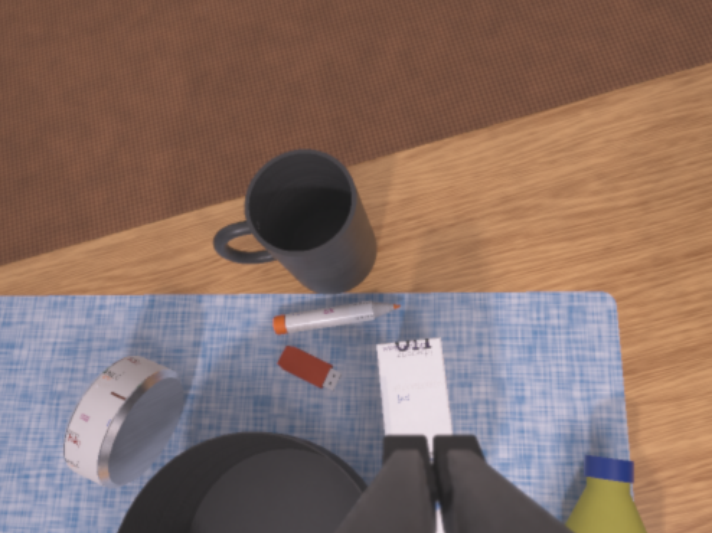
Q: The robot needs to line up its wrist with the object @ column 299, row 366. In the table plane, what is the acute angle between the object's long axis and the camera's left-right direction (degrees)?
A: 26
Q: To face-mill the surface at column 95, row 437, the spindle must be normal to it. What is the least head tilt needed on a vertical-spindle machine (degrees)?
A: 13
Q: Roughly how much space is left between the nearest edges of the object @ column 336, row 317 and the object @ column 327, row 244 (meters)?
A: 0.01
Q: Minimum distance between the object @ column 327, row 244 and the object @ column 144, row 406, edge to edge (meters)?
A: 0.09
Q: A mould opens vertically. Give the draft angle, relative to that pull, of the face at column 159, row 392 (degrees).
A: 0
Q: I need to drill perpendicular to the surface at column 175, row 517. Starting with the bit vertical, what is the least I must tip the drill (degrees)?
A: 78
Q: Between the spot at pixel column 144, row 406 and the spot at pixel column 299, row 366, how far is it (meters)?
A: 0.11
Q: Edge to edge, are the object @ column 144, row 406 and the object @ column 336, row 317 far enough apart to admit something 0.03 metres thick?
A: Yes
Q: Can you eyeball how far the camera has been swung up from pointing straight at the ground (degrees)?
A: 18
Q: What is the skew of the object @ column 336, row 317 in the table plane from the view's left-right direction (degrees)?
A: 7
